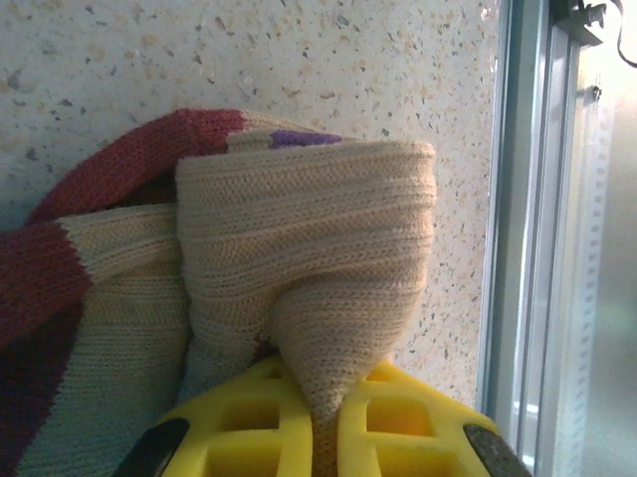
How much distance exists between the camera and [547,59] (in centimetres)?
22.8

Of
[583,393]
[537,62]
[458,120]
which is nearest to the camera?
[458,120]

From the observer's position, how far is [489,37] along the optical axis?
187 mm

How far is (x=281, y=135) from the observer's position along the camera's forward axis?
0.263 feet

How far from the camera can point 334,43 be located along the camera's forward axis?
0.13m

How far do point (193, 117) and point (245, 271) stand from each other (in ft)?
0.12

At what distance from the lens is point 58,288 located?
0.07m

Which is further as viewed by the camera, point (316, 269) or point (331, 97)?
point (331, 97)

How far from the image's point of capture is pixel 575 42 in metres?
0.25

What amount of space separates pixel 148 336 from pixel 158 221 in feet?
0.08

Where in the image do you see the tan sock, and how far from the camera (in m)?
[300,229], 0.075 m

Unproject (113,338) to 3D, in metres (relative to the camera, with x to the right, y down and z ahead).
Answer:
(-0.044, 0.021, 0.082)

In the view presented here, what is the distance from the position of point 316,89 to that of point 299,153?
62mm

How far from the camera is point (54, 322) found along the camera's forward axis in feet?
0.26

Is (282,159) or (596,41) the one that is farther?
(596,41)

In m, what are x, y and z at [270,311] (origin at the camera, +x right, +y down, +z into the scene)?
(-0.010, 0.015, 0.078)

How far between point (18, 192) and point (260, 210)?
54mm

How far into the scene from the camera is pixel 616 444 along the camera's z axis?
15.35 inches
